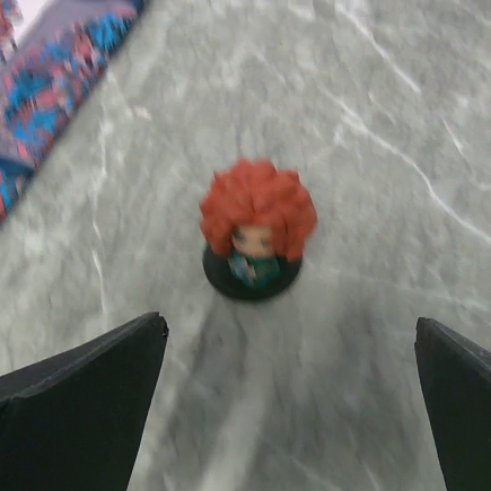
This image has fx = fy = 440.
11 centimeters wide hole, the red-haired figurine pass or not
yes
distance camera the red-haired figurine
16.0 centimeters or so.
